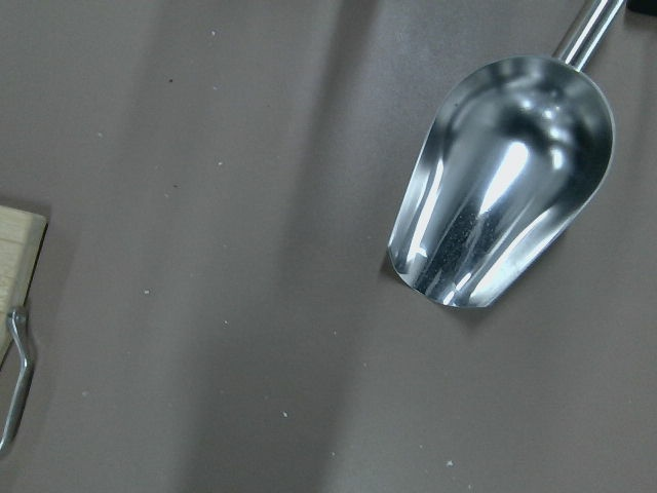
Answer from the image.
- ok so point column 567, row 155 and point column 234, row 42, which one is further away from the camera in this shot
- Point column 234, row 42
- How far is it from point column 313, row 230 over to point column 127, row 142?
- 5.5 inches
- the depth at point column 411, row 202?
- 11.0 inches
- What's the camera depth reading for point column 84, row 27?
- 13.1 inches
